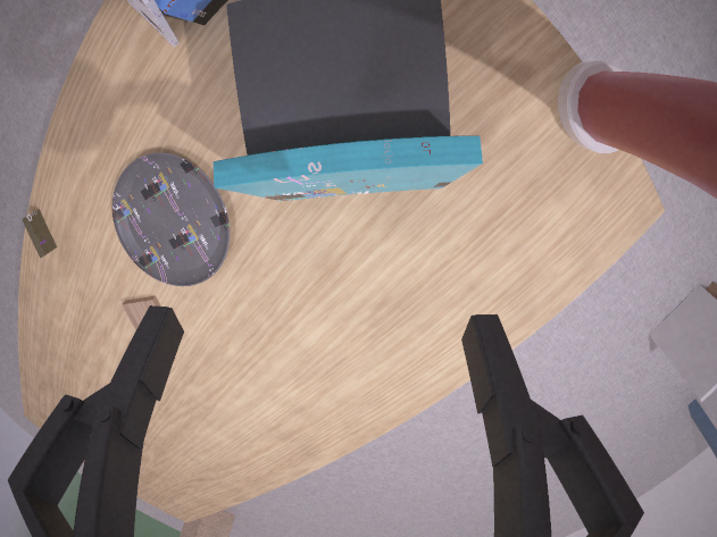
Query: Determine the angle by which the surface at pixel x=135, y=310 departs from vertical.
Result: 90°
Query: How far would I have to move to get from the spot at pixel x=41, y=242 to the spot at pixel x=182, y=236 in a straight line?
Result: 23.6cm
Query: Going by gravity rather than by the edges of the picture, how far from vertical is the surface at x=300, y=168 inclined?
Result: 69°
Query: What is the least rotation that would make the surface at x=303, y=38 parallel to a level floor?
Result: 0°
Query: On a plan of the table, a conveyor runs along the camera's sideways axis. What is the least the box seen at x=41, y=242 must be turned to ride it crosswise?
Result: 21°
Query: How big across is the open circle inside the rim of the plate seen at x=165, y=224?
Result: 14.7cm
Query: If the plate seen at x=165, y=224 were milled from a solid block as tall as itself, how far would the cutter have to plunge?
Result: 0.9cm
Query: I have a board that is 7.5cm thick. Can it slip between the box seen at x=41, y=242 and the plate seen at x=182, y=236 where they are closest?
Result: yes
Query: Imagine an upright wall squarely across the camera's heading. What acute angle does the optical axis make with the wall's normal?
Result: 62°
